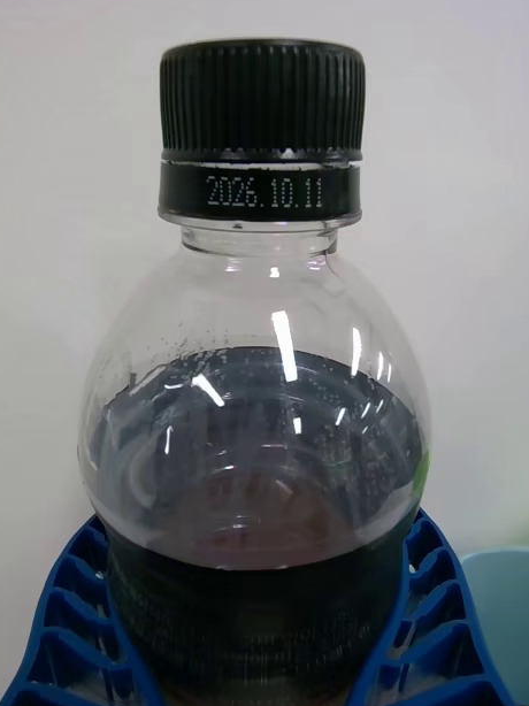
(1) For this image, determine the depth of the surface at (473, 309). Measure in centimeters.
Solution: 24.3 cm
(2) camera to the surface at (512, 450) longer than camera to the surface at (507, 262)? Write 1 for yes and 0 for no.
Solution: 1
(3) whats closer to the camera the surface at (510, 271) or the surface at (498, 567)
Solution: The surface at (510, 271)
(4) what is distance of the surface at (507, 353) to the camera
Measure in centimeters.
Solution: 26.6 cm
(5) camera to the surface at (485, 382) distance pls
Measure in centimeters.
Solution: 26.7 cm
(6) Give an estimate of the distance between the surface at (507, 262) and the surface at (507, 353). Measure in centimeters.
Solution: 5.6 cm
